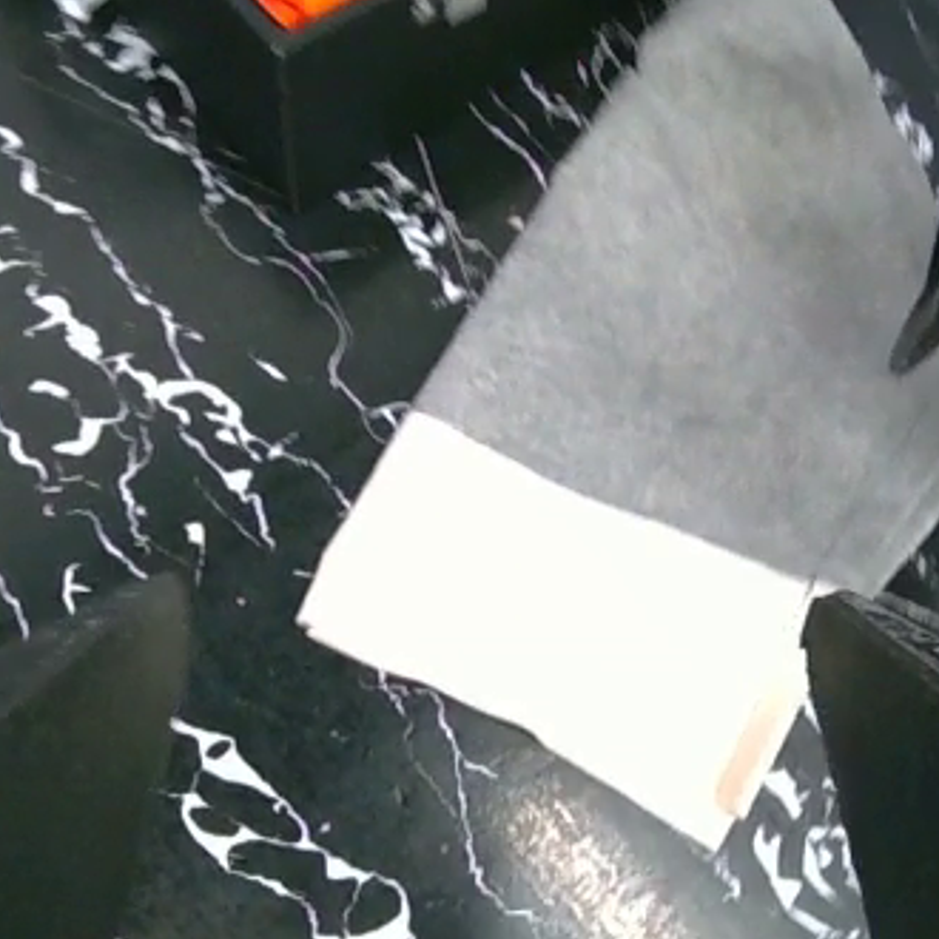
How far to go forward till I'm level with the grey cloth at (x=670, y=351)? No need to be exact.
Around 20 cm.
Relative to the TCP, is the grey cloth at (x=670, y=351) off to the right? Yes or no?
Yes.
